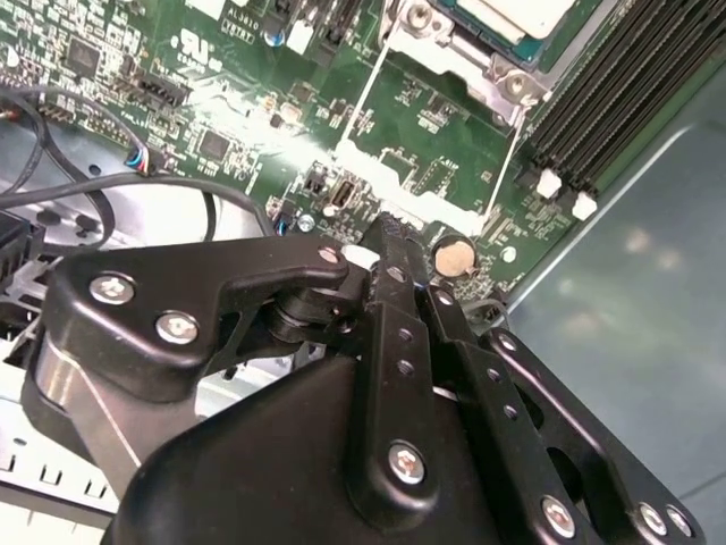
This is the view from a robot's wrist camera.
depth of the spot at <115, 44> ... 174 millimetres
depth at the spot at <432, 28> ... 165 millimetres
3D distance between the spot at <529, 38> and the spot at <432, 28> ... 36 millimetres
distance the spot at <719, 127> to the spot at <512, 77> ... 79 millimetres
